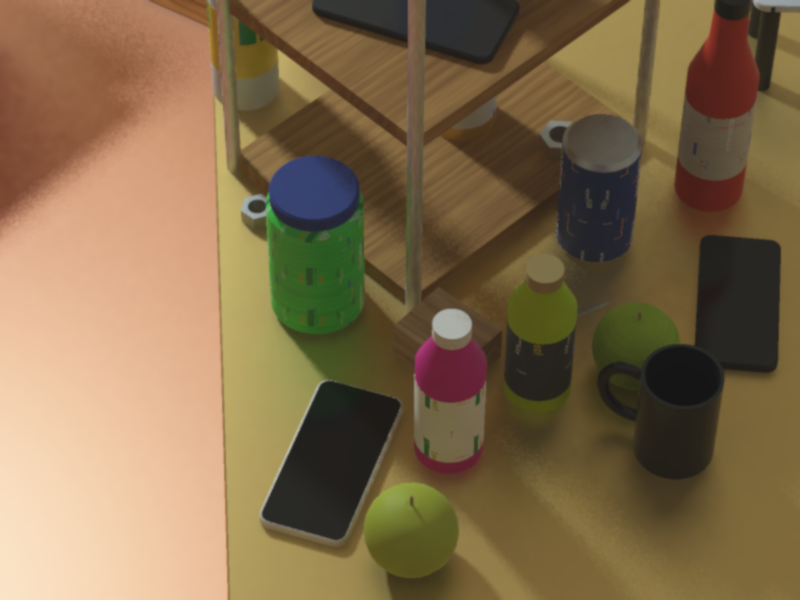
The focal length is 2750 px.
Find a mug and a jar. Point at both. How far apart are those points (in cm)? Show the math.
Mug: pixel (671, 408), depth ≈ 212.3 cm
Jar: pixel (315, 244), depth ≈ 219.2 cm
Offset across the image ≈ 30.5 cm
Depth offset = 219.2 − 212.3 = 6.9 cm
Distance = √(offset across the image² + depth offset²) = √(30.5² + 6.9²) = 31.3 cm
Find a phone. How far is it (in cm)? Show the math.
Pixel: (331, 463)
Edges: (290, 445), (373, 480)
Apparent size = √((373 − 290)² + (480 − 445)²) = 90 px
True size ≈ 7.4 cm
Distance from the camera = focal length × true size / apparent size = 2750 × 7.4 / 90 = 226.1 cm
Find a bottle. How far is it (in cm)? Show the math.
Pixel: (540, 337)
Edges: (506, 331), (574, 335)
Apparent size = √((574 − 506)² + (335 − 331)²) = 68 px
True size ≈ 5.4 cm
Distance from the camera = focal length × true size / apparent size = 2750 × 5.4 / 68 = 218.4 cm
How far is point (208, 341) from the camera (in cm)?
308.0
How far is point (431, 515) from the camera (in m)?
2.087
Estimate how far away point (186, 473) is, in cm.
296.1
